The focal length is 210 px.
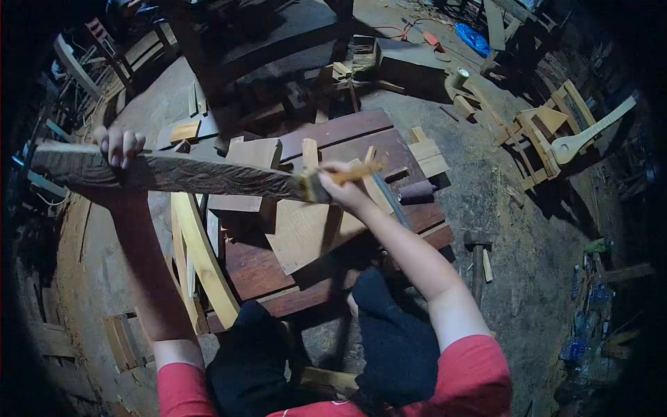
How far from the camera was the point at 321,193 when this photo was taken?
39.7cm

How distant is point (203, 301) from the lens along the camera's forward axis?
0.520m

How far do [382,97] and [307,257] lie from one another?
736 millimetres

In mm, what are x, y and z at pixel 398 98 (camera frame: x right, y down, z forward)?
(281, -504, 810)

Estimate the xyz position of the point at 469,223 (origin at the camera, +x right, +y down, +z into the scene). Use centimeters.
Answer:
(50.7, 4.0, 68.8)

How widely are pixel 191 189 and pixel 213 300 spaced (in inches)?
15.12

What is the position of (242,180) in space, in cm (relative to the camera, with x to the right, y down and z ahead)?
(-12.7, -4.5, 27.4)

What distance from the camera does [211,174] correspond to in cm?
22.7

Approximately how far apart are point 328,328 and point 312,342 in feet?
0.228

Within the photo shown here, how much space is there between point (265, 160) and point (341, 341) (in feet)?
1.897

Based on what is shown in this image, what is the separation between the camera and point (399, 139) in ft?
2.166

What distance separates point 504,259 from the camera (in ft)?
2.146

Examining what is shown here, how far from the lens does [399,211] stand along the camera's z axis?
58.8 centimetres

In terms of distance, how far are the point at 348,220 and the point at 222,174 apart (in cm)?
33.0

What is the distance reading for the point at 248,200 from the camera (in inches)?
18.74

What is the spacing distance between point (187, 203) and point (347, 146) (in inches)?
20.62

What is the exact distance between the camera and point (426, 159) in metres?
0.688

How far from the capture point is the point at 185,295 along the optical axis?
48.5 cm
